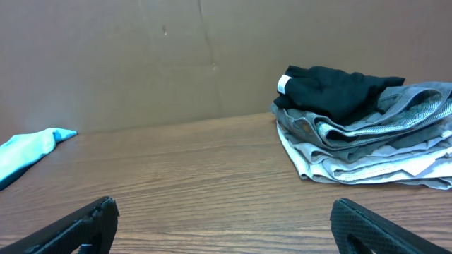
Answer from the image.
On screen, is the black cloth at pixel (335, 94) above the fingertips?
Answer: yes
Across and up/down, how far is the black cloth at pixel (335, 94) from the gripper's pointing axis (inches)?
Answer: right: 7.1 inches / down: 1.4 inches
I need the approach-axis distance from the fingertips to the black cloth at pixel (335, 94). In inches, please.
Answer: 11.5 inches
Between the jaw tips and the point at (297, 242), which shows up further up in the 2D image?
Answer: the jaw tips
